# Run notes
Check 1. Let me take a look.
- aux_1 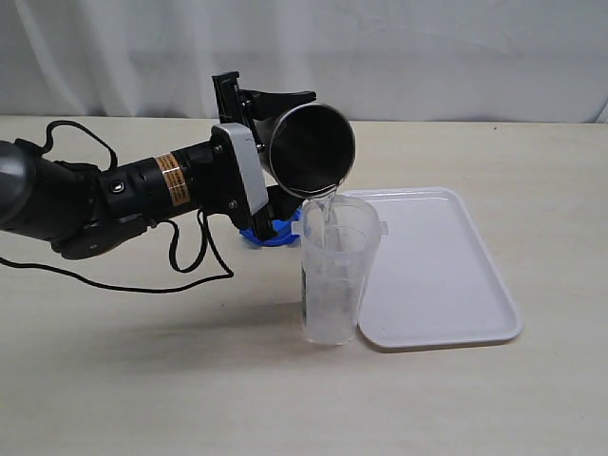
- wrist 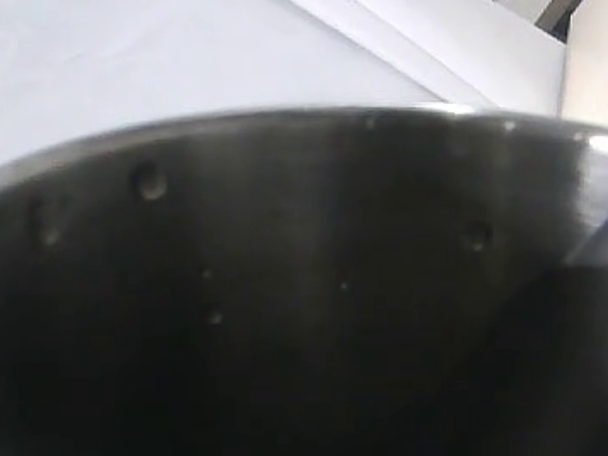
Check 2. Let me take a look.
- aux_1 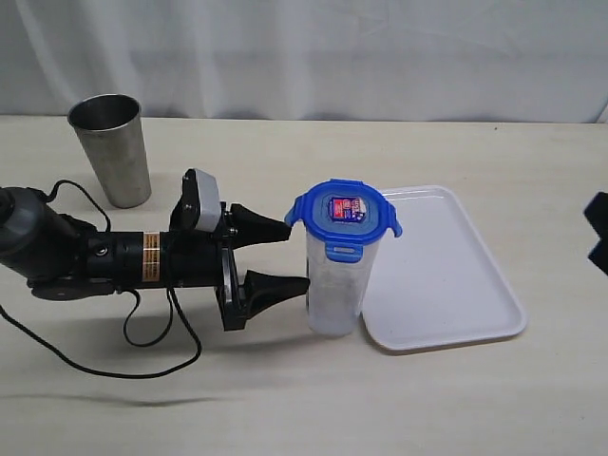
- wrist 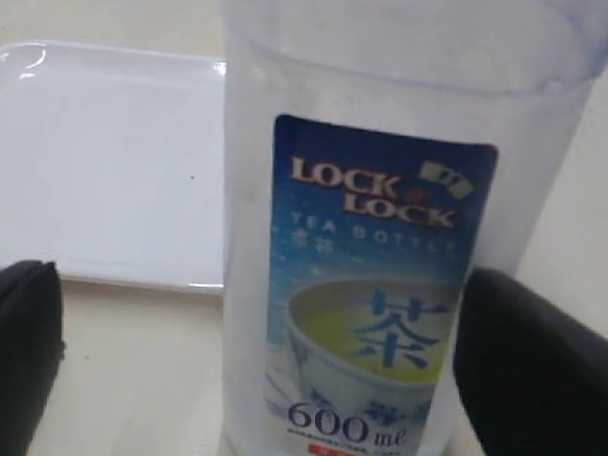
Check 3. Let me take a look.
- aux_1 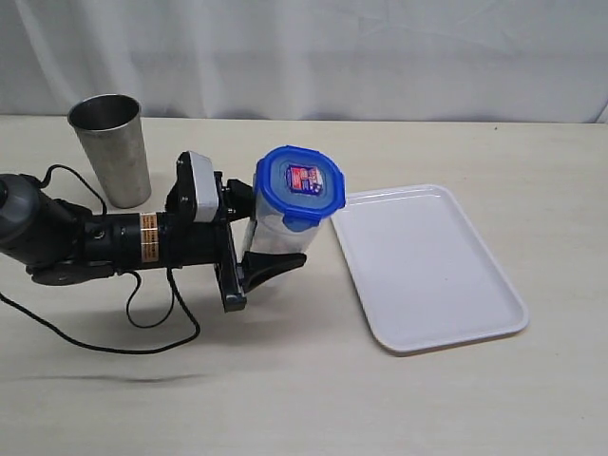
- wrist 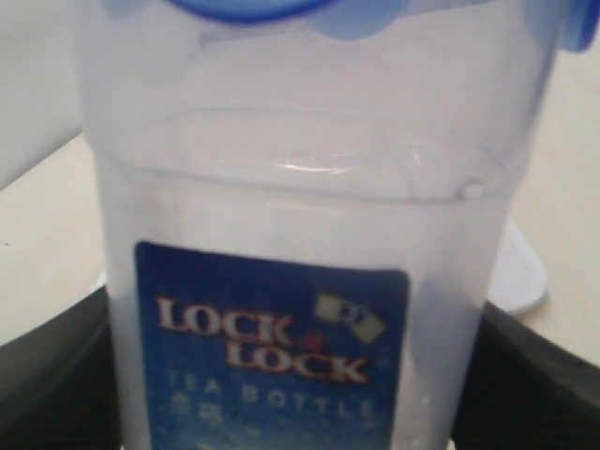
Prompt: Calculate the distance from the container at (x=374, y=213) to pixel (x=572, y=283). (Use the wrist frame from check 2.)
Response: Around 17.3 centimetres.

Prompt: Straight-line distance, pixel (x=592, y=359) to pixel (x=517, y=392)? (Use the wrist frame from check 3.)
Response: Around 16.8 centimetres.

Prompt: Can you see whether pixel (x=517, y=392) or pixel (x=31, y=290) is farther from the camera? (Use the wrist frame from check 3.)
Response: Pixel (x=31, y=290).

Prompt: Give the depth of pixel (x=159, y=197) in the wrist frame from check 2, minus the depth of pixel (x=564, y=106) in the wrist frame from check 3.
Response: -14.5 centimetres.

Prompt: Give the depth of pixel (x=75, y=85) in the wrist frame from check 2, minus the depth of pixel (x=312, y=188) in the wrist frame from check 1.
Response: 22.4 centimetres.

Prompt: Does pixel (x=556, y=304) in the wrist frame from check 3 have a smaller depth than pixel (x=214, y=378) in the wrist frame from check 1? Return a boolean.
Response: False

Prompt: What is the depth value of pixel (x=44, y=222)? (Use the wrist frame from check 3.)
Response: Around 41.2 centimetres.

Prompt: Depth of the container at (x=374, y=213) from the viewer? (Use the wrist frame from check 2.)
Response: Around 12.3 centimetres.

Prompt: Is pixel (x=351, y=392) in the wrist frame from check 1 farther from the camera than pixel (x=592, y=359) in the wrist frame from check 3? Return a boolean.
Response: False

